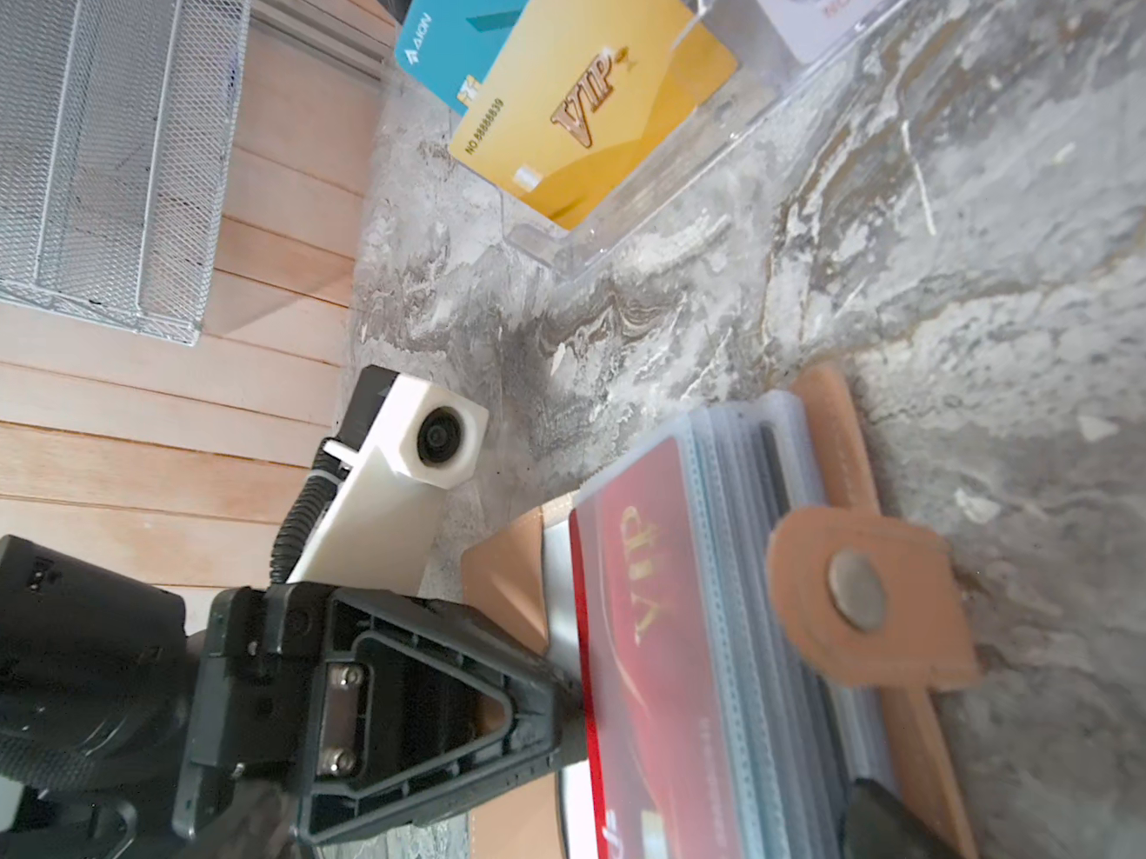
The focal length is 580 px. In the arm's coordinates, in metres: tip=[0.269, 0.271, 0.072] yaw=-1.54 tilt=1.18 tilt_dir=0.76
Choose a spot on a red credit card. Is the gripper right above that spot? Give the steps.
Red credit card: pixel (669, 830)
Where the gripper would land: (690, 793)
Offset right in the image ≈ -0.007 m
Offset up in the image ≈ -0.008 m
Image right, in the arm's axes = (cos(yaw), sin(yaw)) = (cos(-1.54), sin(-1.54)) = (0.031, -1.000)
Image up, in the arm's axes = (-sin(yaw), cos(yaw)) = (1.000, 0.031)
Move = offset right × image right + offset up × image up = -0.007 × (0.031, -1.000) + (-0.008) × (1.000, 0.031) = (-0.008, 0.007) m
Goal = tip + move = (0.269, 0.271) + (-0.008, 0.007) = (0.261, 0.278) m
Distance to move = √((-0.008)² + 0.007²) = 0.011 m
Lined up (within 0.02 m)? 0.011 < 0.02, so yes
